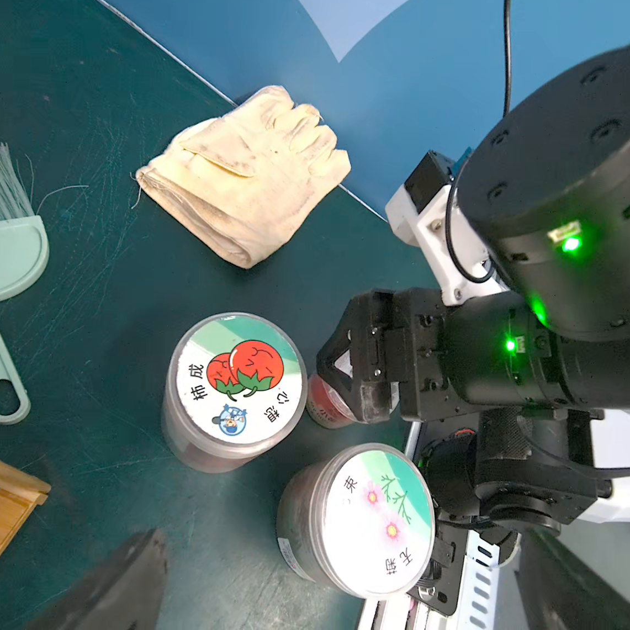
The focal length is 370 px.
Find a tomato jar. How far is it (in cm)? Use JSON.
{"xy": [236, 393], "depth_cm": 21.7}
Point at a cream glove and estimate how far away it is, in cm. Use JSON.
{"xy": [247, 170], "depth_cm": 37.5}
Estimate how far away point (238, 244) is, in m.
0.344
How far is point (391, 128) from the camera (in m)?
0.438
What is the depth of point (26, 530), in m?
0.216
